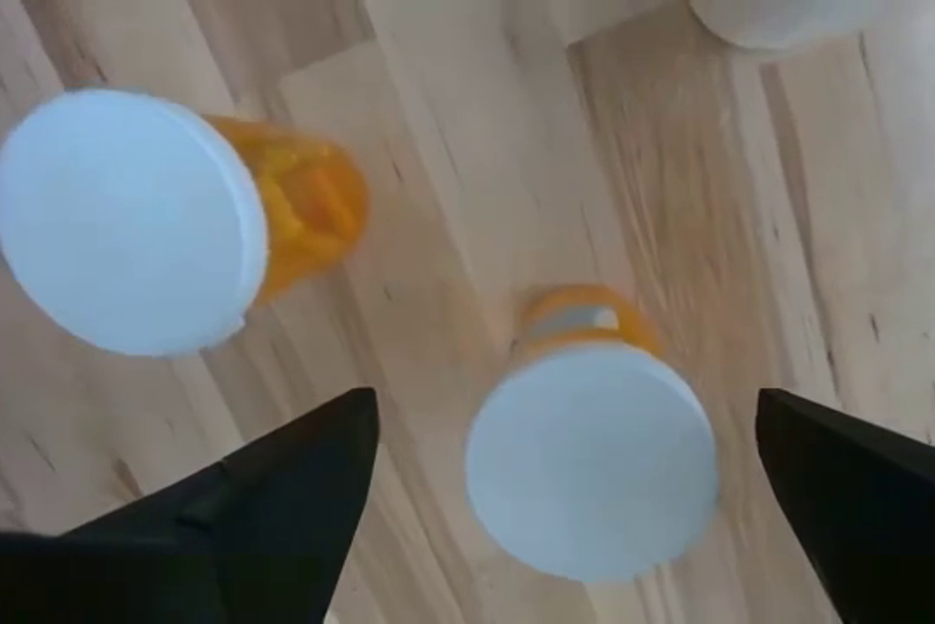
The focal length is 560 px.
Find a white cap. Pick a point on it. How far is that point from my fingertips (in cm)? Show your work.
Where the fingertips would meet: pixel (573, 409), depth ≈ 10.9 cm
White cap: pixel (128, 219), depth ≈ 9.1 cm
Forward = object depth - fingertip depth = 9.1 - 10.9 = -1.8 cm
Right of the fingertips ≈ -7.4 cm
Down from the fingertips ≈ -3.4 cm
Distance = √(forward² + right² + down²) = √((-1.8)² + (-7.4)² + (-3.4)²) = 8.3 cm
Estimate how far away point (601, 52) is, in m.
0.139
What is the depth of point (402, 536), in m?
0.180
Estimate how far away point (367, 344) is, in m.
0.164
